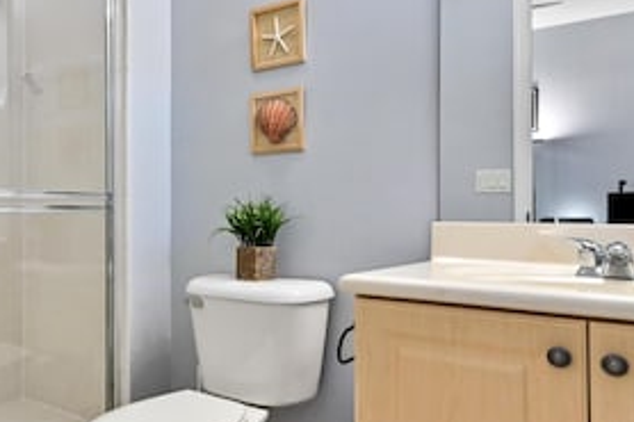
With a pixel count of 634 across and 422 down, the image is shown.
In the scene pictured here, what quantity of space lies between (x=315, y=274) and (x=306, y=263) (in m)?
0.05

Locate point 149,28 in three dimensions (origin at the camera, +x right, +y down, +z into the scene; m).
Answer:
(-0.62, -0.67, 2.05)

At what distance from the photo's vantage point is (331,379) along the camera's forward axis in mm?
1791

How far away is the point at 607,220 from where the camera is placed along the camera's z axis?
58.6 inches

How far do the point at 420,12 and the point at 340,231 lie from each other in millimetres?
654

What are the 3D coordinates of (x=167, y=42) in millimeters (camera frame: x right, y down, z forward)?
(-574, -633, 2123)

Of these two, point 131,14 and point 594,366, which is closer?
point 594,366

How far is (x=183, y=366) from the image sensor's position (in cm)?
210

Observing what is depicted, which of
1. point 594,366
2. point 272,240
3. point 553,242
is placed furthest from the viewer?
point 272,240

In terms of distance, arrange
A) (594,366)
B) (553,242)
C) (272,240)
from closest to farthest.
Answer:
1. (594,366)
2. (553,242)
3. (272,240)

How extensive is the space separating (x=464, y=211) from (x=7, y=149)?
167 cm

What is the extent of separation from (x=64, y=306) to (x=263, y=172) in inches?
38.2

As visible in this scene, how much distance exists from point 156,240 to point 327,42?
91cm

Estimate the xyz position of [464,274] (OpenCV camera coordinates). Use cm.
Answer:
(28, 13, 126)

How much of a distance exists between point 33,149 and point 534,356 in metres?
1.90

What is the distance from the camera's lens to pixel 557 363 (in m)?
0.95

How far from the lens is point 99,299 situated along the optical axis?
2044 millimetres

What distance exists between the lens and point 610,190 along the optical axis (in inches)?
58.6

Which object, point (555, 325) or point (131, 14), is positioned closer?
point (555, 325)

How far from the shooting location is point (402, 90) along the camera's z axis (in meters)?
1.73

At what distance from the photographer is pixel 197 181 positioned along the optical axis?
2066 mm

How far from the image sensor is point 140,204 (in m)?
2.01

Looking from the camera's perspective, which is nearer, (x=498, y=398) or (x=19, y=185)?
(x=498, y=398)
